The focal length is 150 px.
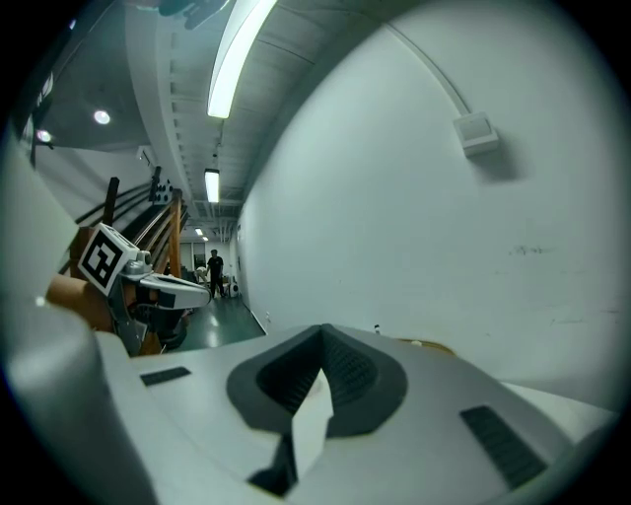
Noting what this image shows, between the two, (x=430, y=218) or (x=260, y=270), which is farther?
(x=260, y=270)

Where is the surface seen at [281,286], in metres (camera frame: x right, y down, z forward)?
(-0.298, 0.289, 1.178)

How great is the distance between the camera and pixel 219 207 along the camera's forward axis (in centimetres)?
324.3

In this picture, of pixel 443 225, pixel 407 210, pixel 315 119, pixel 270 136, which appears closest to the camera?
pixel 443 225

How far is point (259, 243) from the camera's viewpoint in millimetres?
1689

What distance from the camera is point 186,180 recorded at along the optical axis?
204.0 cm

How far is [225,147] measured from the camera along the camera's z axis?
63.02 inches

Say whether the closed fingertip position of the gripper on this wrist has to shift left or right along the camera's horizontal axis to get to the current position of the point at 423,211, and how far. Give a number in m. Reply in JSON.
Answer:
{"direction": "right", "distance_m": 0.285}

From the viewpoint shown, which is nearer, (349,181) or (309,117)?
(349,181)

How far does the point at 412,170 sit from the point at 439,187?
0.094 m

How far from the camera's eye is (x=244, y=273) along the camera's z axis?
9.382 ft

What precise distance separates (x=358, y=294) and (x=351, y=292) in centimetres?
3.5

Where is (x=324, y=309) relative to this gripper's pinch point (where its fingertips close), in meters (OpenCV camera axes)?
(0.041, 0.235, 0.601)

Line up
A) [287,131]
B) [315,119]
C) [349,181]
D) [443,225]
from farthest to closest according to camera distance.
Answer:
[287,131] > [315,119] > [349,181] > [443,225]

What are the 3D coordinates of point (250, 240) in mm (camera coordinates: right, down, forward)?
(-1008, -165, 2119)

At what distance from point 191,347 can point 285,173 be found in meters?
2.397

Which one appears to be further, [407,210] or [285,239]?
[285,239]

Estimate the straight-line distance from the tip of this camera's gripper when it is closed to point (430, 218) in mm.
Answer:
391

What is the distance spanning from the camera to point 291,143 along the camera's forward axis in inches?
38.34

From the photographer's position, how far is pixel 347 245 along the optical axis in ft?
1.888

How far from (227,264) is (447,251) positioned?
5.157 m

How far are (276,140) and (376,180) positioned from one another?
4.334 feet

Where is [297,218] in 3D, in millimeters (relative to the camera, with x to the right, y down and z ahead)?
(-130, -205, 914)

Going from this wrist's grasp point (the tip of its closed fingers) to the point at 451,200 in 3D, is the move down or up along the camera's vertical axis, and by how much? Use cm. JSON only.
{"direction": "up", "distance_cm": 17.4}

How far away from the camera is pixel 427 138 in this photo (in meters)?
0.293

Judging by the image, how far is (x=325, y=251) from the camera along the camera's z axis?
690 mm

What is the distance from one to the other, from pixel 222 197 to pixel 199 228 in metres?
1.827
